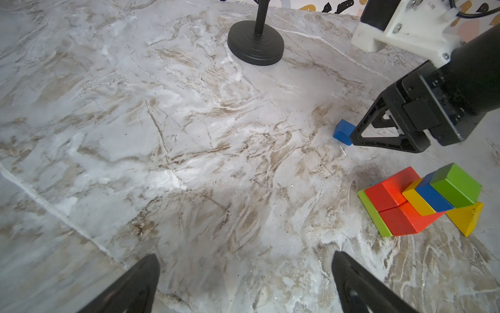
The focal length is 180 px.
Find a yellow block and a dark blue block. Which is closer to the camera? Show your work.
Yellow block: at (424, 209), depth ≈ 19.3 cm
Dark blue block: at (344, 128), depth ≈ 28.0 cm
Depths: 19.3 < 28.0
Closer to the camera: yellow block
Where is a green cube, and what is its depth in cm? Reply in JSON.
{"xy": [384, 232], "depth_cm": 22.5}
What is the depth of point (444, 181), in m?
0.168
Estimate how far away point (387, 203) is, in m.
0.212
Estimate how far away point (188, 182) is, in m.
0.218
